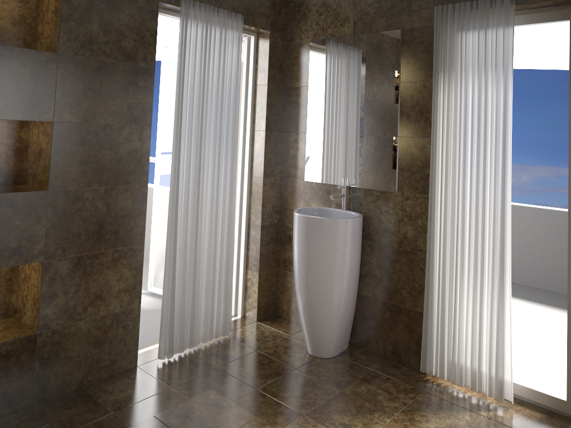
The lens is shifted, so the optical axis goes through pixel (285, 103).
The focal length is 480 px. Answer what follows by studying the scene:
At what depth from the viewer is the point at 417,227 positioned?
3.03 meters

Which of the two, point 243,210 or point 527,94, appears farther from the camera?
point 527,94

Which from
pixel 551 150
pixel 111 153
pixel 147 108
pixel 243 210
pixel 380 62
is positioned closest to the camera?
pixel 111 153

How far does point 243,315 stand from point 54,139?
206 centimetres

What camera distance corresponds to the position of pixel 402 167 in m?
3.13

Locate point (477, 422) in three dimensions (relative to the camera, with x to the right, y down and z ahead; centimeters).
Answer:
(97, 162, 244)

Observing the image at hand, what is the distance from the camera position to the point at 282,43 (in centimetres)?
385

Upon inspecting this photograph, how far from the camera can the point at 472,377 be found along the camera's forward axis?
2.69 metres

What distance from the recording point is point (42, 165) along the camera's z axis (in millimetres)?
2545

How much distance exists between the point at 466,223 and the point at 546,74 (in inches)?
617

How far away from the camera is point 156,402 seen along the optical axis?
8.18 ft

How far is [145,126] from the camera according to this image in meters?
2.91

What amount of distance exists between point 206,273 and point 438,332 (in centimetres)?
149

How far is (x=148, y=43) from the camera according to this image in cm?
293

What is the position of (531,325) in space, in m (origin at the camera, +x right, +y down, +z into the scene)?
(1.96, 1.77, 3.85)

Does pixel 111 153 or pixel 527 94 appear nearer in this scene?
pixel 111 153

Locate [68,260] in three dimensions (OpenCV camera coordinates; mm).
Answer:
(-1151, 836, 2559)

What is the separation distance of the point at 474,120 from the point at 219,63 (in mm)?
1672

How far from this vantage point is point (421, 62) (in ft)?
10.2

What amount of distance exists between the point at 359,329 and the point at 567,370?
48.1 inches

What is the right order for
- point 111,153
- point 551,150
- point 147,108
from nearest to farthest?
point 111,153 < point 147,108 < point 551,150

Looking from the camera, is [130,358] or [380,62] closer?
[130,358]

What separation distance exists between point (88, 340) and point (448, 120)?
7.87 feet
